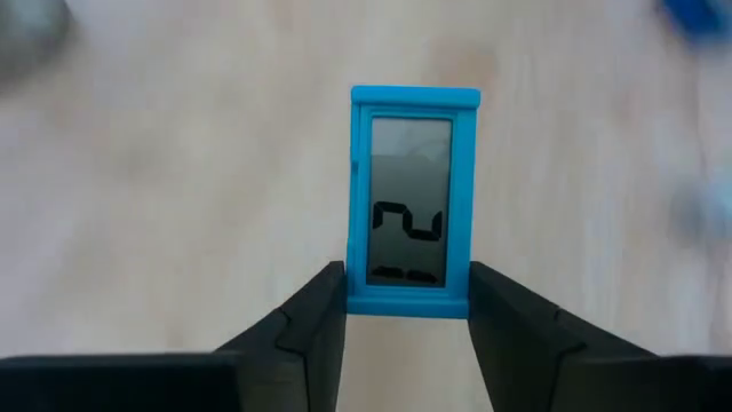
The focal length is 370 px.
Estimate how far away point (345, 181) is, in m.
0.194
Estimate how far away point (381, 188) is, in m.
0.099
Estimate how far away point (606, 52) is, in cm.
25.3
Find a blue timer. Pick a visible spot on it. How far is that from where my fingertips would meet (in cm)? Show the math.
Where the fingertips would meet: pixel (403, 274), depth ~ 11.0 cm
Blue timer: pixel (413, 121), depth ~ 9.9 cm
Ahead = object depth - fingertip depth = 9.9 - 11.0 = -1.1 cm
Right of the fingertips ~ 0.2 cm
Down from the fingertips ~ -4.3 cm
Distance = sqrt(ahead**2 + right**2 + down**2) = sqrt((-1.1)**2 + 0.2**2 + (-4.3)**2) = 4.4 cm
